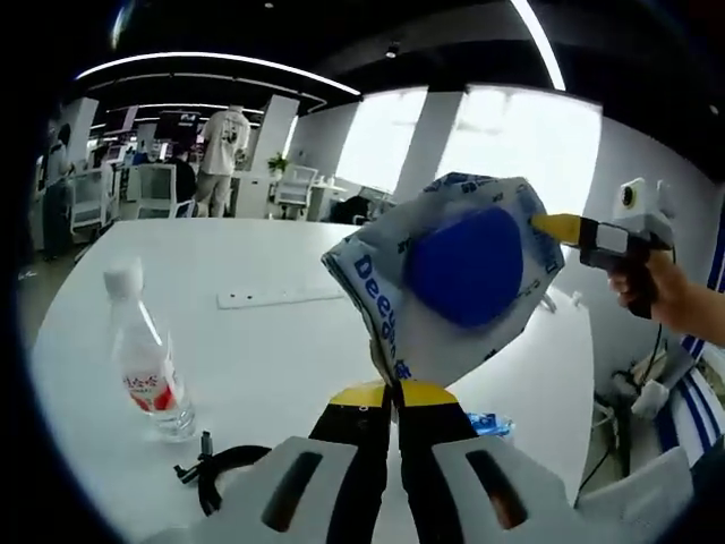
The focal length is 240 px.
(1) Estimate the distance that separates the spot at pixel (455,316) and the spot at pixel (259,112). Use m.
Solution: I'd say 6.261m.
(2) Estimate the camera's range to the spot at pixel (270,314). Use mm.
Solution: Approximately 369mm.
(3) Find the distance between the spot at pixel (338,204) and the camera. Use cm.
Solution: Depth: 265.5cm.
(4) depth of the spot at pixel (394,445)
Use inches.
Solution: The spot at pixel (394,445) sits about 8.6in away.
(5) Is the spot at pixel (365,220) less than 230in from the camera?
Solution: Yes
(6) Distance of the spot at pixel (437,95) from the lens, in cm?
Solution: It's roughly 250.7cm from the lens.
